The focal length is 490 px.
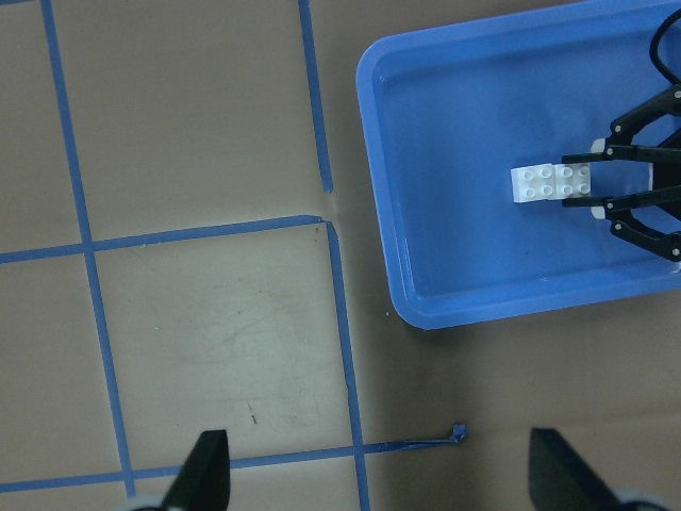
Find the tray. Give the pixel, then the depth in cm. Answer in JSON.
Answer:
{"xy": [479, 267], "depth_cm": 48.1}

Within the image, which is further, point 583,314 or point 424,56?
point 583,314

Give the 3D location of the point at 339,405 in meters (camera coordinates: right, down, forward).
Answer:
(-0.005, 0.152, 0.498)

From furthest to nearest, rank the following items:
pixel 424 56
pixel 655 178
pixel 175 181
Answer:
pixel 175 181
pixel 424 56
pixel 655 178

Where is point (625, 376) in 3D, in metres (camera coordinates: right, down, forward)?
(0.280, 0.122, 0.492)

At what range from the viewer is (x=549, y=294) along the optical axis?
1.495 ft

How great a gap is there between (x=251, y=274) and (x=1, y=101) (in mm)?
291

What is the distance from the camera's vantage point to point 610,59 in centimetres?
45.8

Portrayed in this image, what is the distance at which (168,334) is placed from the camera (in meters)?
0.492

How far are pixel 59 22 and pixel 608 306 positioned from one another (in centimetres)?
59.4

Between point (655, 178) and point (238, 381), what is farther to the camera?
point (238, 381)

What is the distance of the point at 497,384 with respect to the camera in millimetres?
494

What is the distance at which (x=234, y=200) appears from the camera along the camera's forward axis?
0.477m

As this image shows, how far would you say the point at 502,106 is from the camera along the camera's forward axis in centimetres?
46.4

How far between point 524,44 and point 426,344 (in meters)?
0.298

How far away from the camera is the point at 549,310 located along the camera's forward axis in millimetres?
455

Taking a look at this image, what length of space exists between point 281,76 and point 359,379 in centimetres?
30.5

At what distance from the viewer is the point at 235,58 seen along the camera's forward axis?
1.520ft
